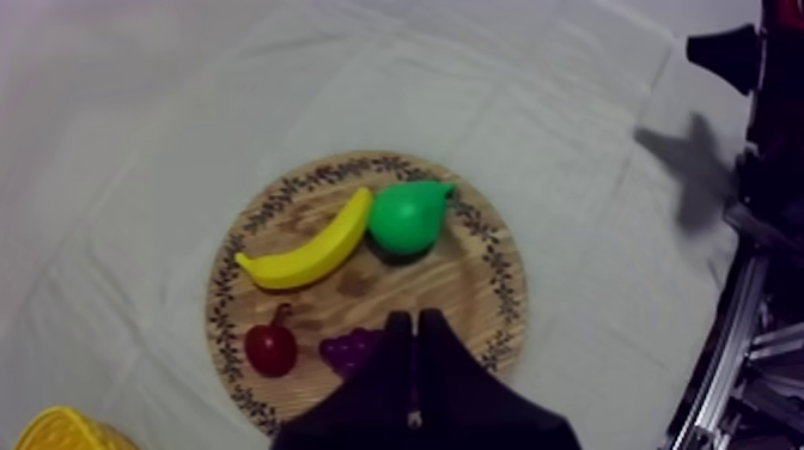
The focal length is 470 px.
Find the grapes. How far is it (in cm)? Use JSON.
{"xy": [347, 350], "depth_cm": 39.7}
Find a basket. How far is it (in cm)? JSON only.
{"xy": [54, 429], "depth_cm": 33.1}
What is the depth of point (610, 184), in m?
0.482
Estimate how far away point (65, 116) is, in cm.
61.2
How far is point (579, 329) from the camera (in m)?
0.426
